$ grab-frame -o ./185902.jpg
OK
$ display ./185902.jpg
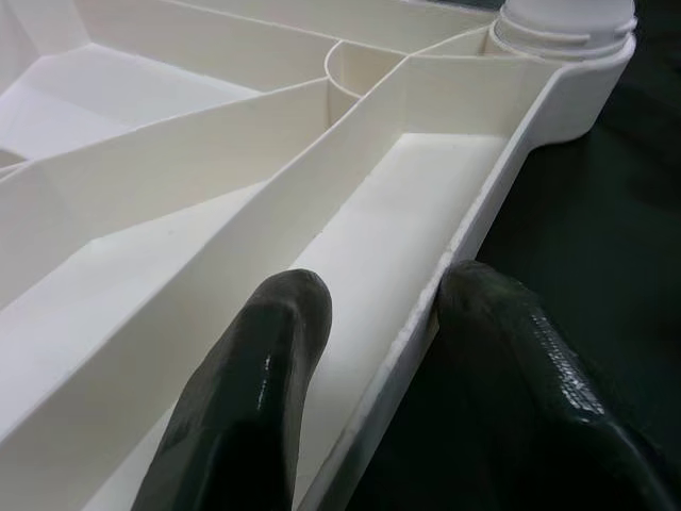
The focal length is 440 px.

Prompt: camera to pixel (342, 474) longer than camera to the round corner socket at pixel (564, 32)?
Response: No.

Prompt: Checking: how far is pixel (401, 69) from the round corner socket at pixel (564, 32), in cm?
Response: Roughly 6.5 centimetres.

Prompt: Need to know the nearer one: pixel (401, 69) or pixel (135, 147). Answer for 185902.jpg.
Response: Pixel (135, 147).

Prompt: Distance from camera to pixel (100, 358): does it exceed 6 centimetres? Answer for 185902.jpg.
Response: Yes.

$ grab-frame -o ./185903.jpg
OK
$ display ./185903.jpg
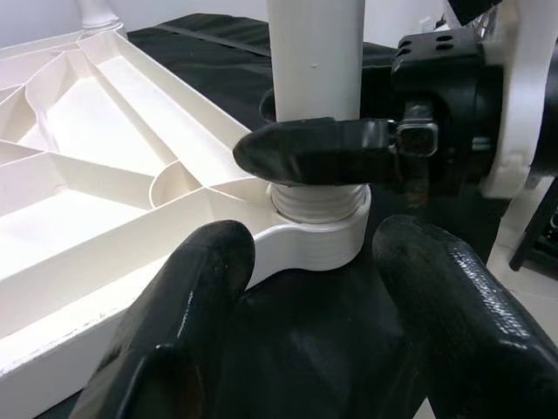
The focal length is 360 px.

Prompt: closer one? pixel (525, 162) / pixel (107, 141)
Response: Pixel (525, 162).

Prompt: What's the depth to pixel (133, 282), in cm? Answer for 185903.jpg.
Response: Roughly 11.9 centimetres.

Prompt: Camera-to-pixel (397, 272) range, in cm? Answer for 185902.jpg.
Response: Roughly 14.6 centimetres.

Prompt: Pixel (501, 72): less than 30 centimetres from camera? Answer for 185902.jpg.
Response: Yes.

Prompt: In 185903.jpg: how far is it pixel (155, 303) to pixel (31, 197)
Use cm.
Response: Roughly 12.9 centimetres.

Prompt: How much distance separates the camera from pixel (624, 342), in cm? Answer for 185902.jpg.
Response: Roughly 13.4 centimetres.

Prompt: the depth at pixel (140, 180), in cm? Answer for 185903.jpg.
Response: Roughly 13.8 centimetres.

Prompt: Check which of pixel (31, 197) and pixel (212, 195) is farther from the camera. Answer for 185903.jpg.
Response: Pixel (31, 197).

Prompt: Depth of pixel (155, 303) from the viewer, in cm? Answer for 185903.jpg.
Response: Roughly 6.1 centimetres.

